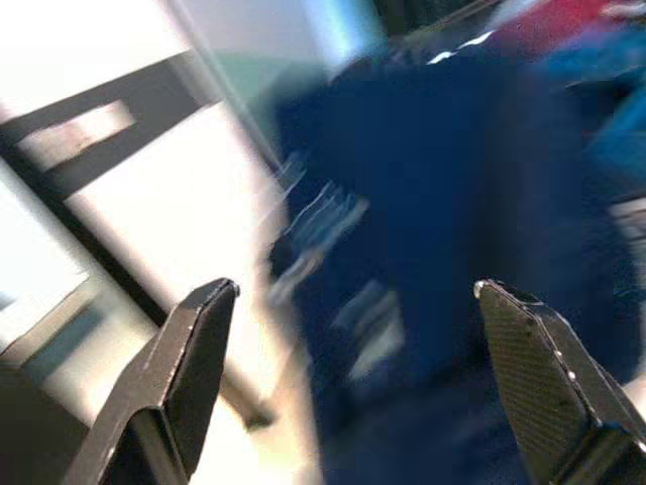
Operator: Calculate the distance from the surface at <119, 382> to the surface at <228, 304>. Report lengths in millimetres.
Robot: 34 mm
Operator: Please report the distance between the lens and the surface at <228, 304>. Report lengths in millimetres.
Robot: Close to 103 mm.
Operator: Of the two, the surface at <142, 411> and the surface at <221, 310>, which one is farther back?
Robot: The surface at <221, 310> sits farther back.
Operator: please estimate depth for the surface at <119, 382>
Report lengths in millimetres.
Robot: It's roughly 74 mm from the lens.
